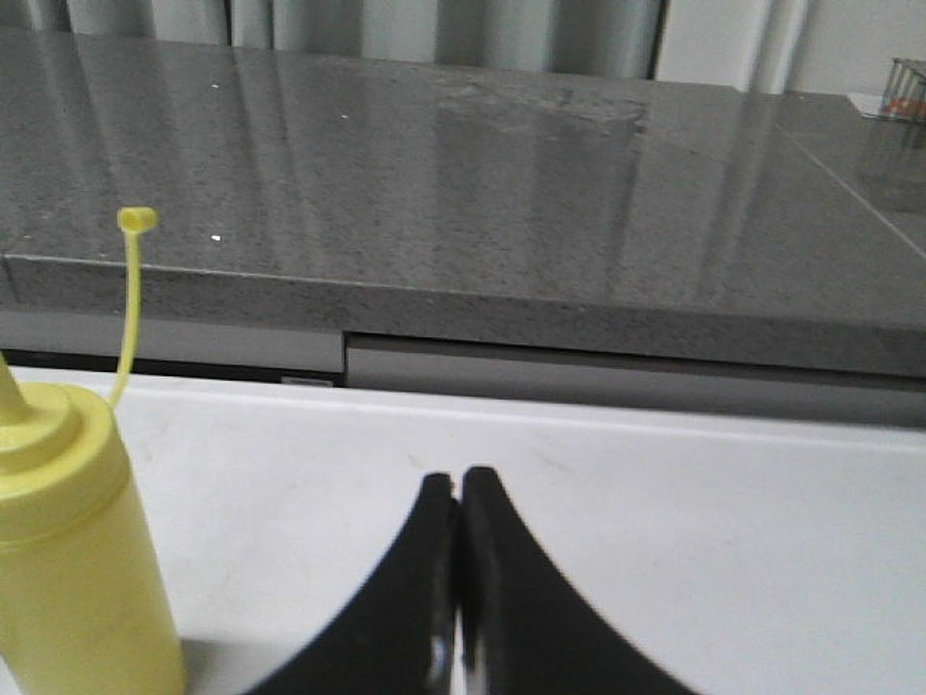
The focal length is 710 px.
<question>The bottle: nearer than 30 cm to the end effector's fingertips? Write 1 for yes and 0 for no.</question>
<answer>1</answer>
